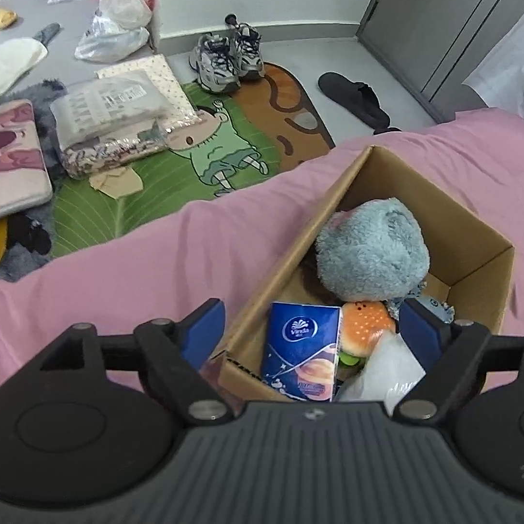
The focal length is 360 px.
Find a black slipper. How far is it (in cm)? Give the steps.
Location: (355, 96)
Edges: (323, 73), (390, 121)
Span in pixels = √((390 − 323)² + (121 − 73)²) = 82 px
Physical span ≈ 28.4 cm
Depth = focal length × physical span / span in pixels = 360 × 28.4 / 82 = 124.7 cm
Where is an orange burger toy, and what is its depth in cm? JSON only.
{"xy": [365, 324], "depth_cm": 26.6}
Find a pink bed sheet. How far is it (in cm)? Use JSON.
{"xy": [125, 263], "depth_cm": 26.2}
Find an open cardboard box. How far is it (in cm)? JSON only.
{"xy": [477, 266], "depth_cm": 30.2}
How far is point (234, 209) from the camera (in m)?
0.317
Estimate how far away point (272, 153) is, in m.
0.974
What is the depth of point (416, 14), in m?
1.237
